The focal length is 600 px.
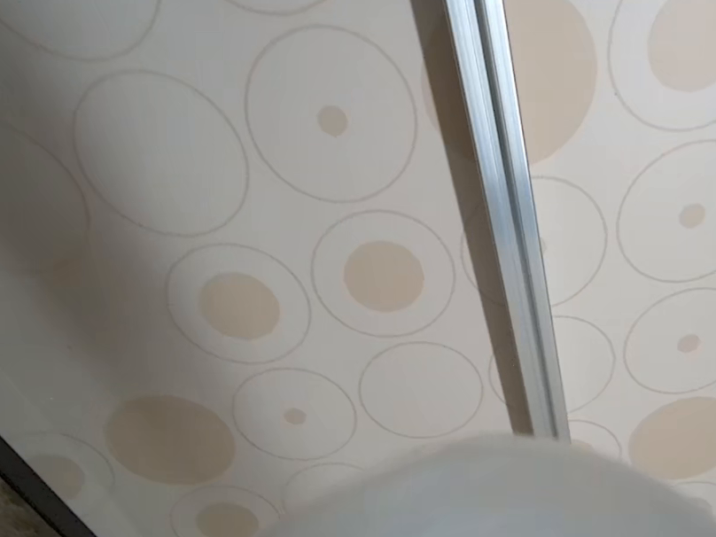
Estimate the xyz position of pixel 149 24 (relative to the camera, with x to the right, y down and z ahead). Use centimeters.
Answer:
(-11.1, -12.6, 37.1)

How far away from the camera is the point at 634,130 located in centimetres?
35.9

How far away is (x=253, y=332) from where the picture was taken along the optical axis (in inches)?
18.93

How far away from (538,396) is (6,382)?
0.413 metres

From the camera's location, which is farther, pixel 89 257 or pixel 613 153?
pixel 89 257

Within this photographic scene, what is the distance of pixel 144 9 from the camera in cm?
36.8

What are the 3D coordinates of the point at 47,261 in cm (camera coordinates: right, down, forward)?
(-20.7, -0.2, 46.2)

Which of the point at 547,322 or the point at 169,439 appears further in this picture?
the point at 169,439

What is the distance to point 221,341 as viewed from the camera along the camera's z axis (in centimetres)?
48.8

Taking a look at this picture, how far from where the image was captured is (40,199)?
1.433 feet

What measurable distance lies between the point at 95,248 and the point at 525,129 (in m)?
0.303

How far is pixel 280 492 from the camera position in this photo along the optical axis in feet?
1.893

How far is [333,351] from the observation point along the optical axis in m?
0.483

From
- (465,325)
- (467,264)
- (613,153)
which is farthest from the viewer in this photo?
(465,325)

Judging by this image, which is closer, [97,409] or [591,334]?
[591,334]

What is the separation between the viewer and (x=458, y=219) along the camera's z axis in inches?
16.11

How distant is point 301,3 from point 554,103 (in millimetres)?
156

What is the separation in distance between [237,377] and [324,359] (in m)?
0.074

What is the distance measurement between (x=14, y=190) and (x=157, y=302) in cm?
10.7

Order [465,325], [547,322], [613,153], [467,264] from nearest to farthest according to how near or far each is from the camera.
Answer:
[613,153] < [547,322] < [467,264] < [465,325]

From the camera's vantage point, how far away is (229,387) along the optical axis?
1.680 ft

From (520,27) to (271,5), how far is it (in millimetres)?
140

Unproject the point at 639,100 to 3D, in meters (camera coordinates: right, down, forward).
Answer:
(0.176, -0.097, 0.349)
